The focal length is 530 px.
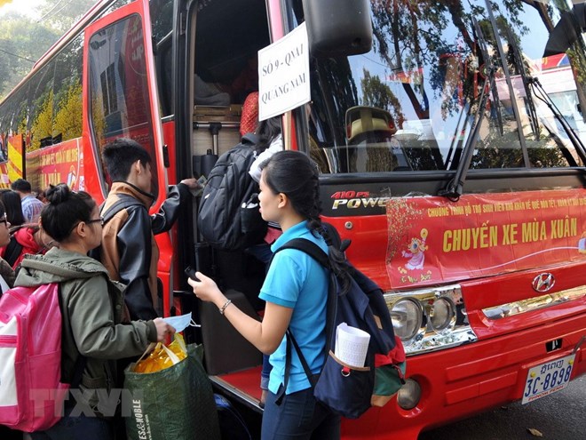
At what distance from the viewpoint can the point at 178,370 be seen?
232 centimetres

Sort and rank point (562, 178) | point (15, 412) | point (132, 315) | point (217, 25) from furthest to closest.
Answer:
1. point (217, 25)
2. point (562, 178)
3. point (132, 315)
4. point (15, 412)

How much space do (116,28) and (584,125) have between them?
124 inches

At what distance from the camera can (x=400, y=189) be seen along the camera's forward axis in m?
2.57

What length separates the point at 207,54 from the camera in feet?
14.9

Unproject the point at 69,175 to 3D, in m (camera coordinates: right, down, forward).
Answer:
(-2.05, -0.41, 4.84)

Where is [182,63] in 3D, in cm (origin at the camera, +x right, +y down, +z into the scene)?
(-66, -93, 315)

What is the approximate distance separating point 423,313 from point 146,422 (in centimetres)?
136

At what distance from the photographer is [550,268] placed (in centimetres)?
297

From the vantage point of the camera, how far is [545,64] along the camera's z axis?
3.20 m

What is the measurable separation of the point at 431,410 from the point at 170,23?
2.68 metres

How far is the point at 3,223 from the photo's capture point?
10.1ft

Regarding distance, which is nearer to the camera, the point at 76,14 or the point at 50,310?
the point at 50,310

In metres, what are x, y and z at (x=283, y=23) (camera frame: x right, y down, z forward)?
(-0.05, -0.97, 2.59)

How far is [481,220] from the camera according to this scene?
2.77 meters

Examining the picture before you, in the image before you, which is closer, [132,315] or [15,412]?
[15,412]

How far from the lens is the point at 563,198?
3.10 metres

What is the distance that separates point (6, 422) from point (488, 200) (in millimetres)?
2460

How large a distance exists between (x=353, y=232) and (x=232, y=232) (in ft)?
2.22

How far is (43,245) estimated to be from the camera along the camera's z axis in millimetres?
3656

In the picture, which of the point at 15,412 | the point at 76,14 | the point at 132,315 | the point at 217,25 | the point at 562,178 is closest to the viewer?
the point at 15,412

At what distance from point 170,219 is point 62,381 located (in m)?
1.06

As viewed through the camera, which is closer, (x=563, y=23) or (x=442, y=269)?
(x=442, y=269)
